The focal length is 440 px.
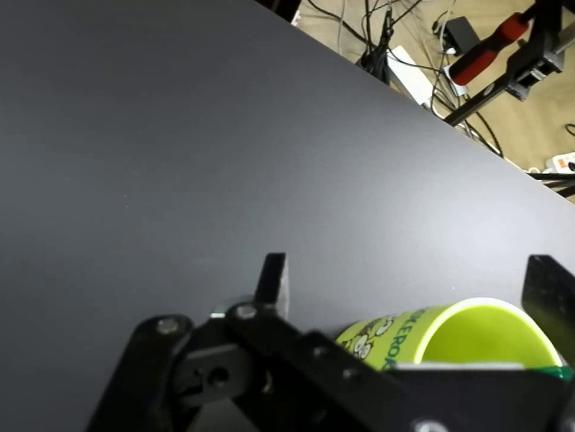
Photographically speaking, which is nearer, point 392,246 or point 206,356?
point 206,356

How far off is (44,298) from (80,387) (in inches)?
1.80

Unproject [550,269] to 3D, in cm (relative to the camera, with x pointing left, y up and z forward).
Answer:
(-8.5, -1.7, 13.5)

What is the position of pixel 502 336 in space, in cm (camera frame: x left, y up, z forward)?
(-10.4, -5.9, 20.4)

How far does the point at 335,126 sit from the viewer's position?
30.7cm

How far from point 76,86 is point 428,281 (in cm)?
24.6

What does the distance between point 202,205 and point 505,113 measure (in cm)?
153.9

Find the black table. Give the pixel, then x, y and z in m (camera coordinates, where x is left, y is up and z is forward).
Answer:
(180, 179), at (0.061, 0.021, 0.260)

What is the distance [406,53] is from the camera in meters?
1.39

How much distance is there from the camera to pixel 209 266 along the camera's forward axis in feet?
0.82

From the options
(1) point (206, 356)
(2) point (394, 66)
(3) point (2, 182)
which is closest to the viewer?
(1) point (206, 356)

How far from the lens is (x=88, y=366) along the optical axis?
0.22 meters

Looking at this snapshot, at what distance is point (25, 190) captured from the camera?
0.23 meters

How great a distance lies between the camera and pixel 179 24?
0.29 m

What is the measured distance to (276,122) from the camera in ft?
0.96

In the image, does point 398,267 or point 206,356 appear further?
point 398,267

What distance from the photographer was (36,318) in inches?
8.61

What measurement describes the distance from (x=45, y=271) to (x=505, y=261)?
299mm
